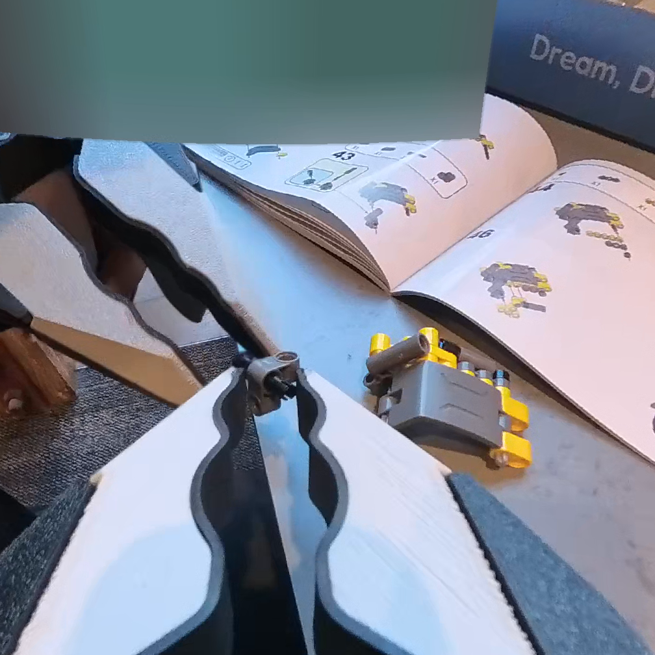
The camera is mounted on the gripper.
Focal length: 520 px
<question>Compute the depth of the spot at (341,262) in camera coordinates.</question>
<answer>About 267 millimetres from the camera.</answer>
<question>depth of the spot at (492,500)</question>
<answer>Estimated at 90 millimetres.</answer>
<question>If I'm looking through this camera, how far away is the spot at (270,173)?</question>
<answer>Maybe 298 millimetres.</answer>
